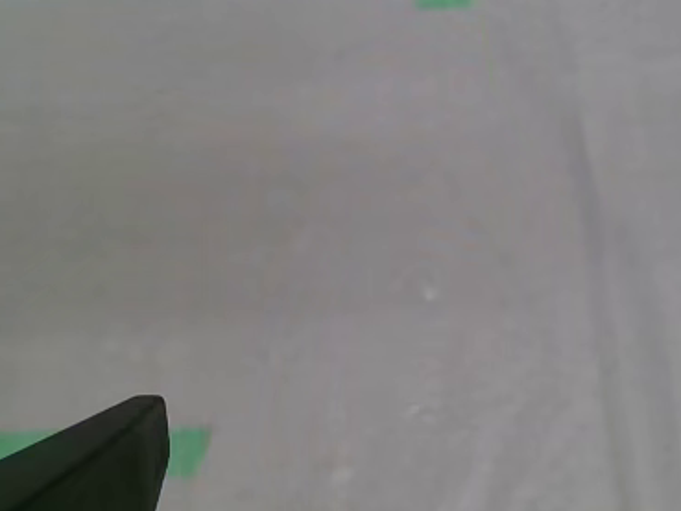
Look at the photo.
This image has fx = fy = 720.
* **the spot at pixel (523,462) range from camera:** 27.0 centimeters.
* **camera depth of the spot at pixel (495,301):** 29.3 centimeters.
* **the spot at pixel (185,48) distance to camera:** 34.0 centimeters.
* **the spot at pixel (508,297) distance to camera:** 29.3 centimeters.
